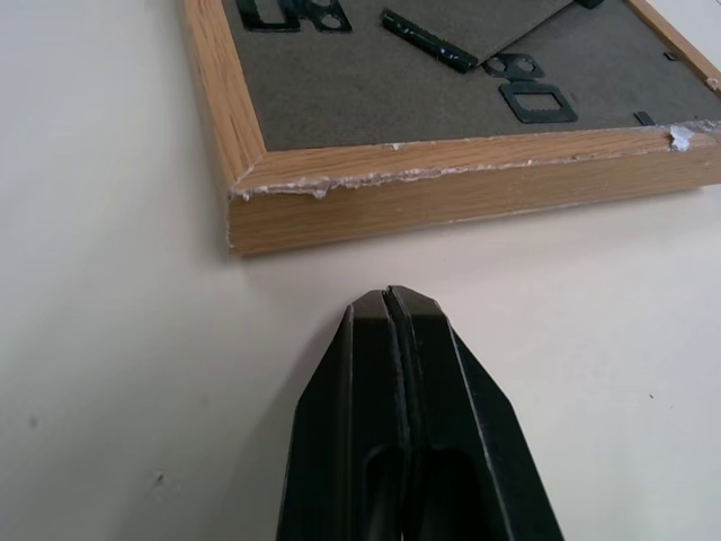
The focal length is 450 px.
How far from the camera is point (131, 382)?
8.7cm

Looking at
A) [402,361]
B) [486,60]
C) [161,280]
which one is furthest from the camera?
[486,60]

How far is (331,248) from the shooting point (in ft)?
0.340

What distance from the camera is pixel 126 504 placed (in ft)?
0.254

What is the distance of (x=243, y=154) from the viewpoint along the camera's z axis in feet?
0.301

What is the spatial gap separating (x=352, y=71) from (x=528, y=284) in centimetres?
7.5

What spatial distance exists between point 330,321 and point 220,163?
1.62 inches

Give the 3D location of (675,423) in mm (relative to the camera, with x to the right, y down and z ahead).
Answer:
(79, 38, 108)

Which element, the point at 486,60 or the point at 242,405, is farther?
the point at 486,60

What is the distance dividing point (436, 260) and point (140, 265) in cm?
7.0

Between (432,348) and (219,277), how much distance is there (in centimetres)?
5.5

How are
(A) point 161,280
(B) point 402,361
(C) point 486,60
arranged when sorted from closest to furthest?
(B) point 402,361 → (A) point 161,280 → (C) point 486,60

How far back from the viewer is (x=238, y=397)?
0.294 feet

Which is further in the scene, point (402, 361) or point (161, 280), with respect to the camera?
point (161, 280)

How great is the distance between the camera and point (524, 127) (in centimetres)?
12.2

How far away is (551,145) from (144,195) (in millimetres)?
103

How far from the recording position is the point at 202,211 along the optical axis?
0.108 m

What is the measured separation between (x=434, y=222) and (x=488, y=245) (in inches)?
0.86

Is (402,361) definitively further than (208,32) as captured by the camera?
No

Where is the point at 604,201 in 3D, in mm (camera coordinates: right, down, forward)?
(80, -22, 141)

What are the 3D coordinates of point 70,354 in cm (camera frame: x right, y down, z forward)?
(-5.7, 1.7, 8.8)

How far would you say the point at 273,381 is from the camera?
0.303ft

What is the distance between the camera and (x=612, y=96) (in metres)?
0.147
